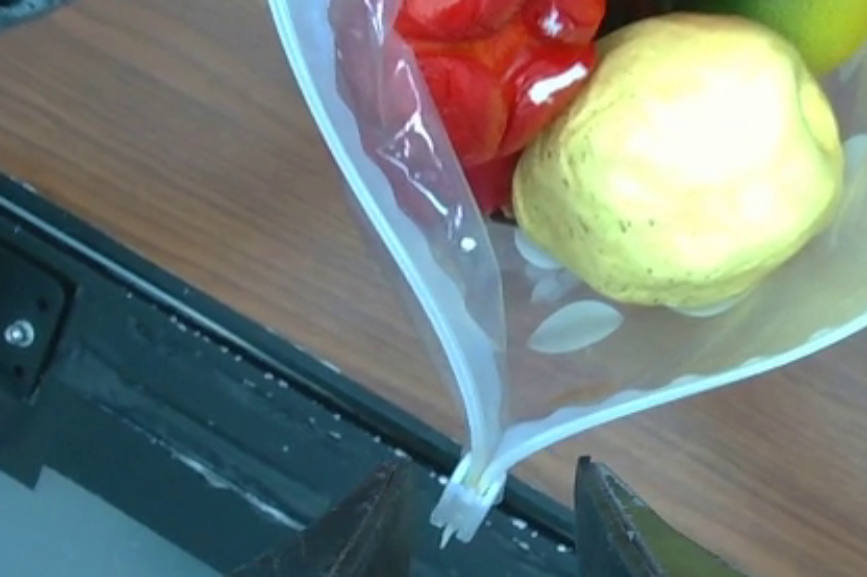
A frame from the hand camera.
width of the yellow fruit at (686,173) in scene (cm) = 6.3
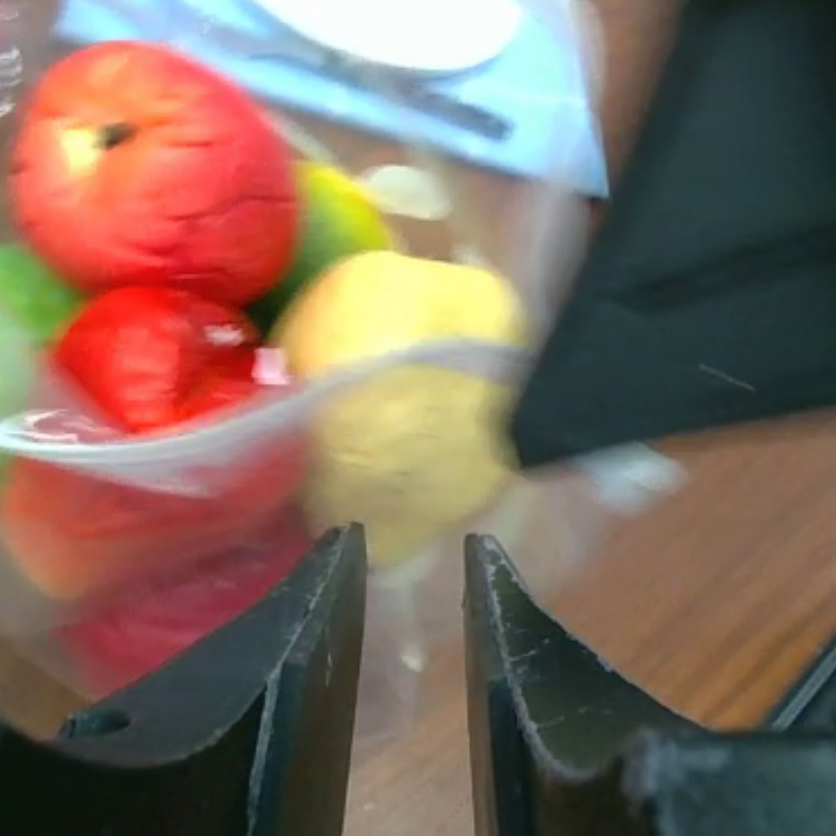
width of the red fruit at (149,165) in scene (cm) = 6.3
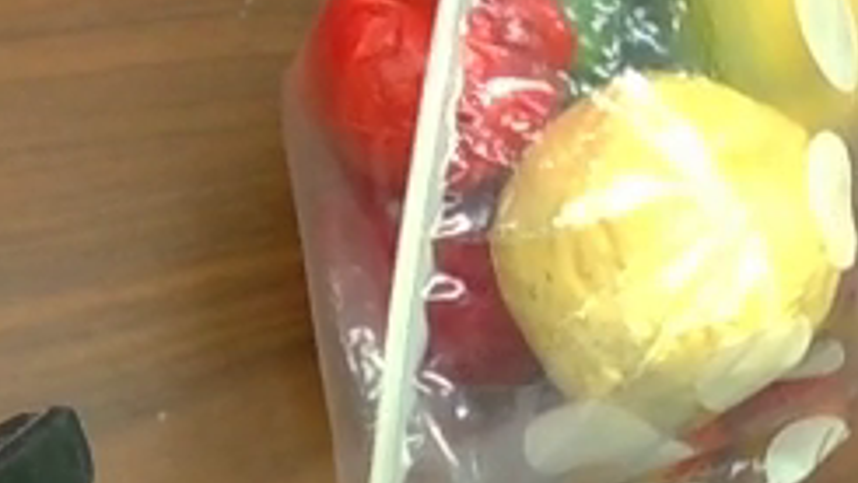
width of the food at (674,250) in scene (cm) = 6.9
